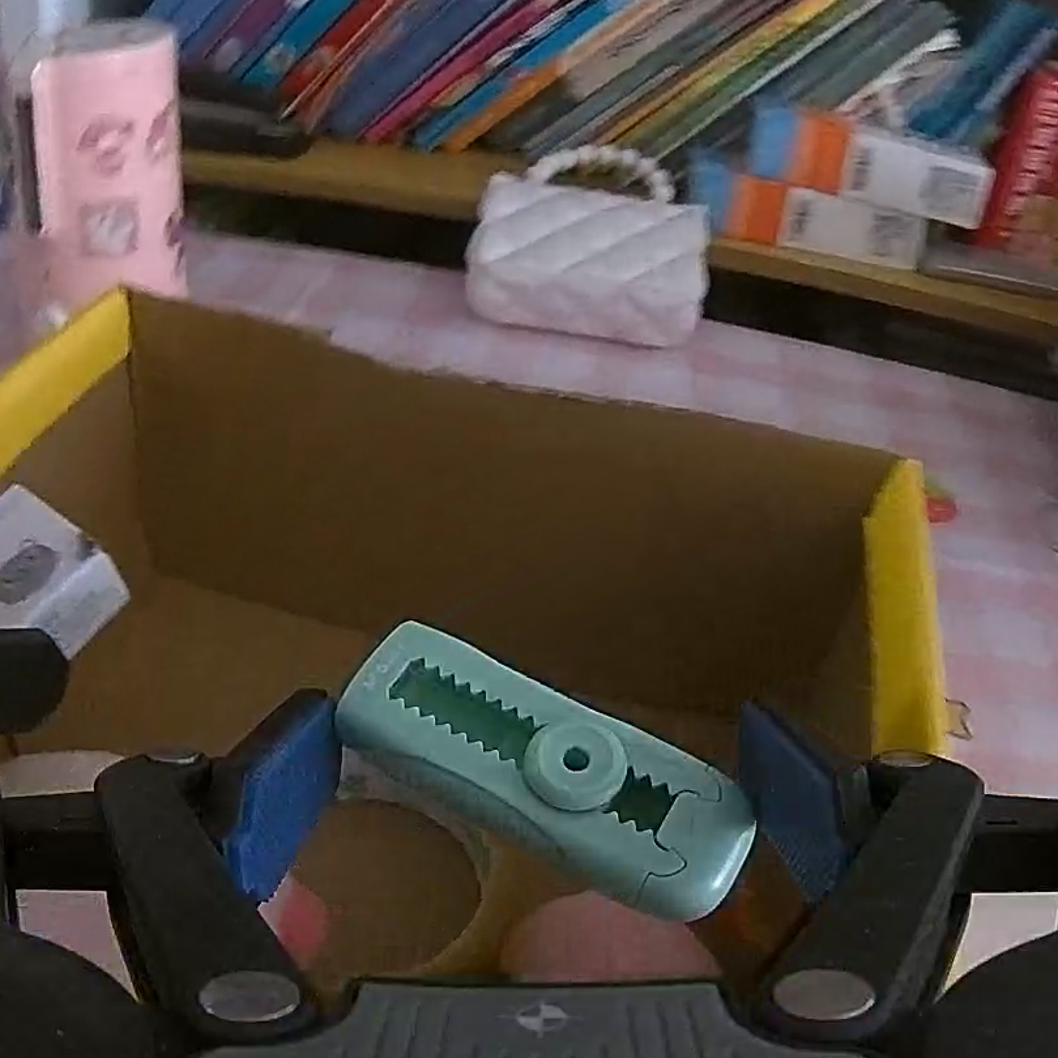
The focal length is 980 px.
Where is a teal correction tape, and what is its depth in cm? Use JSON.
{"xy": [631, 813], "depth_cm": 12.9}
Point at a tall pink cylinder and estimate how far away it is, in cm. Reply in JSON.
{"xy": [94, 93], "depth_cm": 35.2}
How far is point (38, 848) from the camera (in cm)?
8.1
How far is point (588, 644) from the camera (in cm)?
30.6
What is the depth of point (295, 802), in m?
0.11
